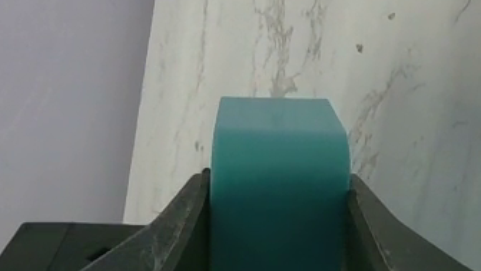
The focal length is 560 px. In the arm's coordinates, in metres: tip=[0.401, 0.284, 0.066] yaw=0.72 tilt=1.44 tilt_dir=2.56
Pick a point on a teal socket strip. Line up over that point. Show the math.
Teal socket strip: at (281, 151)
Going straight down, the gripper lands at: (441, 204)
Gap right in the image ≈ 0.025 m (measured parallel to the ground, though from here the point appears left of the landing spot)
Gap up in the image ≈ 0.000 m
Image right, in the arm's axes = (cos(yaw), sin(yaw)) = (cos(0.72), sin(0.72)) = (0.752, 0.659)
Image up, in the arm's axes = (-sin(yaw), cos(yaw)) = (-0.659, 0.752)
Move = gap right × image right + gap up × image up = 0.025 × (0.752, 0.659) + 0.000 × (-0.659, 0.752) = (0.019, 0.016) m
Goal = tip + move = (0.401, 0.284) + (0.019, 0.016) = (0.420, 0.300) m
Distance to move = √(0.019² + 0.016²) = 0.025 m
Lined up already (within 0.02 m)? 0.025 ≥ 0.02, so no
